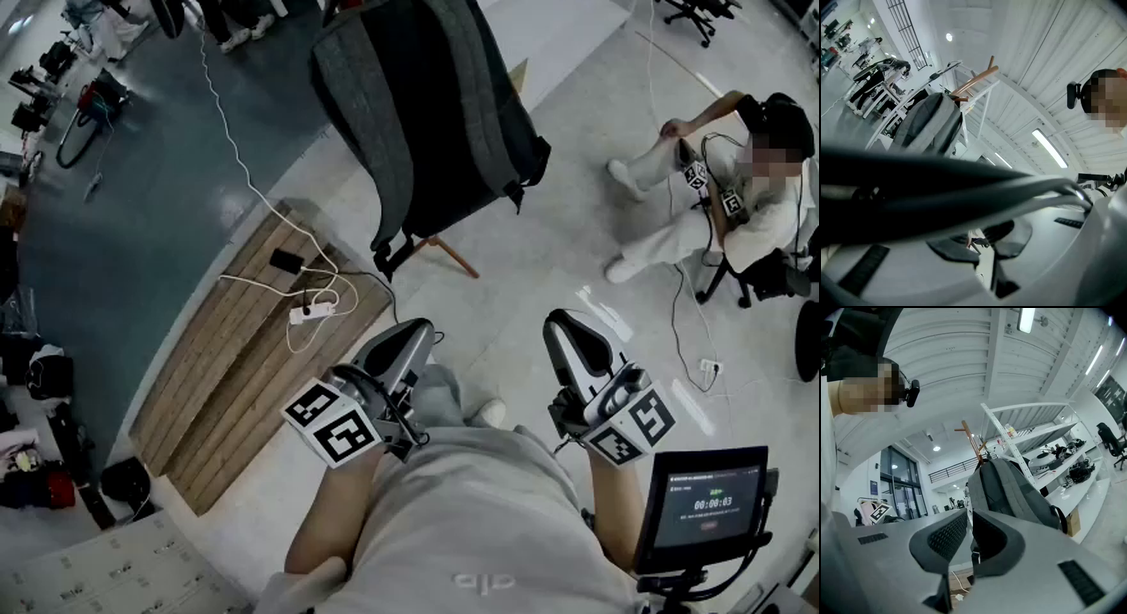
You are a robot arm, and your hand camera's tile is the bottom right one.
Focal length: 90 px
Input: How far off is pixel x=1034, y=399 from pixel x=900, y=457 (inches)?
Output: 273.2 in
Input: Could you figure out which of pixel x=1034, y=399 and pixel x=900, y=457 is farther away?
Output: pixel x=900, y=457
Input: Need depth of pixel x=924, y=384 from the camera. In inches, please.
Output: 44.3 in
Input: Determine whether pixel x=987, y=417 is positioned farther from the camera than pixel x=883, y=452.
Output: no
